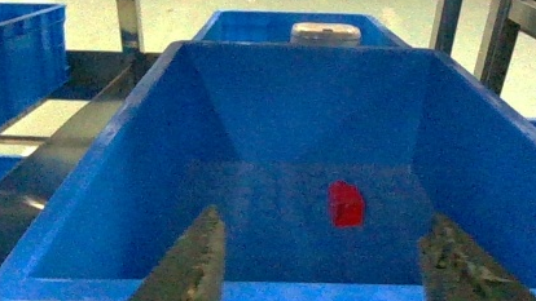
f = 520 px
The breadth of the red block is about 4 cm.
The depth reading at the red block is 58 cm.
